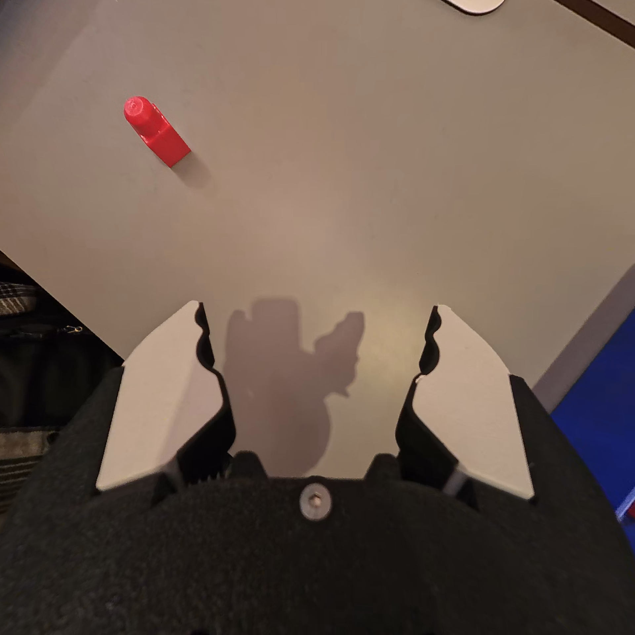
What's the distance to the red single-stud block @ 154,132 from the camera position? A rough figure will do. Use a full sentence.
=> Looking through the camera, the red single-stud block @ 154,132 is about 259 mm away.
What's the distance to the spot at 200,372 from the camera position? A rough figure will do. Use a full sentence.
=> Looking through the camera, the spot at 200,372 is about 81 mm away.
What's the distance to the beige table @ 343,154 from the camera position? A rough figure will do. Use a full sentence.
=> Looking through the camera, the beige table @ 343,154 is about 286 mm away.
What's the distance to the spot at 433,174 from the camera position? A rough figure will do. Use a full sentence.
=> Looking through the camera, the spot at 433,174 is about 278 mm away.
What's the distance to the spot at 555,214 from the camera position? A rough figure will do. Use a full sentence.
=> Looking through the camera, the spot at 555,214 is about 267 mm away.
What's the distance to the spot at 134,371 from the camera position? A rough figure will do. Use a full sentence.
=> Looking through the camera, the spot at 134,371 is about 81 mm away.
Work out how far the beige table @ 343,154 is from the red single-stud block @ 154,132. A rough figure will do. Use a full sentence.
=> Taking depth into account, the beige table @ 343,154 and the red single-stud block @ 154,132 are 188 mm apart.
